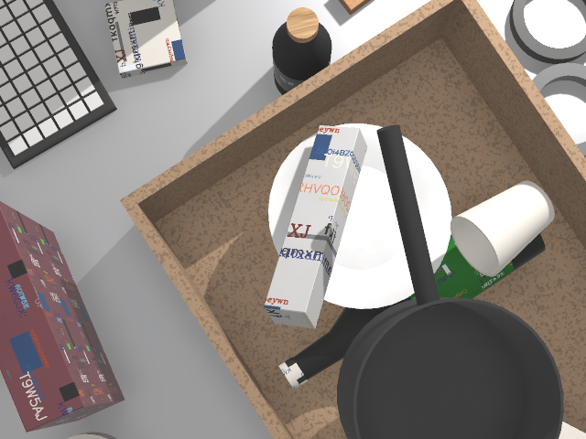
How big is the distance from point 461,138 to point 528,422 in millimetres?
327

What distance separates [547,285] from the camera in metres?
1.49

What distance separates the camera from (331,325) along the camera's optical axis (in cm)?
148.2

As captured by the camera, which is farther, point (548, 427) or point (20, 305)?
point (548, 427)

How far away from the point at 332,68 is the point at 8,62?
0.39 metres

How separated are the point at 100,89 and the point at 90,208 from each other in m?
0.13

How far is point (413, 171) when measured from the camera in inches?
56.36

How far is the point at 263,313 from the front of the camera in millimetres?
1484

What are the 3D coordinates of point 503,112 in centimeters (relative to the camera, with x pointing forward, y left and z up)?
(146.3, -22.4, 11.4)

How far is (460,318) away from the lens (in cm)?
138.8

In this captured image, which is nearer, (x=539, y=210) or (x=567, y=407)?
(x=539, y=210)

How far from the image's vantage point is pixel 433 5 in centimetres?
135.0

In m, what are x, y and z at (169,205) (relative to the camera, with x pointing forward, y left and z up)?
(1.450, 0.130, 0.015)

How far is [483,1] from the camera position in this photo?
1.52 m

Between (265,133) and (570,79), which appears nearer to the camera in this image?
(265,133)

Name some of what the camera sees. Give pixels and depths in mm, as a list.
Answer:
- bottle [299,49]: 1328 mm

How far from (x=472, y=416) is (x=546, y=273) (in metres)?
0.20

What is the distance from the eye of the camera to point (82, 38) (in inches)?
59.86
